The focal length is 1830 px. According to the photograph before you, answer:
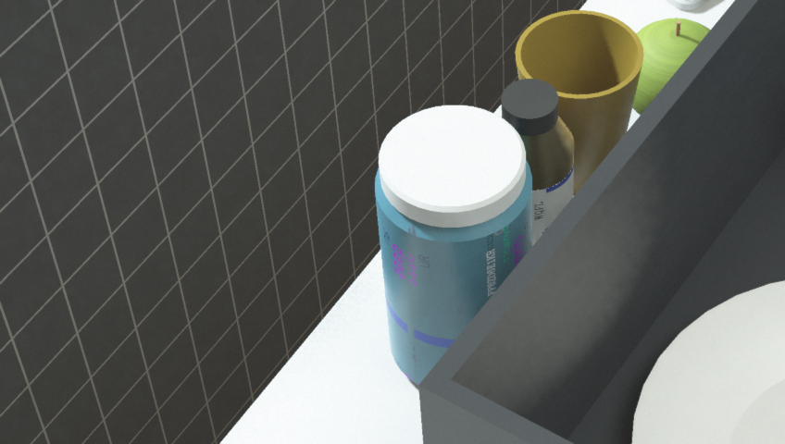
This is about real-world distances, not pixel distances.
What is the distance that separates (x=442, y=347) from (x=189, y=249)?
0.606 meters

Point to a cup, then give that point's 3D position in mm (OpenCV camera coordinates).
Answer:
(585,67), at (112, -89, 1060)

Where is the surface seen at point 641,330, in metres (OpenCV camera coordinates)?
(0.134, 0.059, 0.984)

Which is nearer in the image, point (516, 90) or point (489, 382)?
point (489, 382)

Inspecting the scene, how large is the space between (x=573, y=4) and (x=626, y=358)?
111.2 cm

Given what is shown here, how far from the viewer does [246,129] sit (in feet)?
4.977

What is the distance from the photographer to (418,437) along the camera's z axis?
96.1 cm

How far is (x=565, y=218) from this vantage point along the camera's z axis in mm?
830

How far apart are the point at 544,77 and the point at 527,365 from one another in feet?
0.846

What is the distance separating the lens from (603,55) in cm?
104.9

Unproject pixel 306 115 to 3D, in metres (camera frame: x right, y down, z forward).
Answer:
(-0.075, -0.094, 1.599)

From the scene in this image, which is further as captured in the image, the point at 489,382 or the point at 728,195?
the point at 728,195

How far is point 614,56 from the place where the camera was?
41.10 inches

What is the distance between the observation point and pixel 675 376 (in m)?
0.952

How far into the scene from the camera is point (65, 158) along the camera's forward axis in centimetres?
130.8

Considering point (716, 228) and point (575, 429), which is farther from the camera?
point (716, 228)

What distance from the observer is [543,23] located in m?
1.033

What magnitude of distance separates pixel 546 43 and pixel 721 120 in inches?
5.29
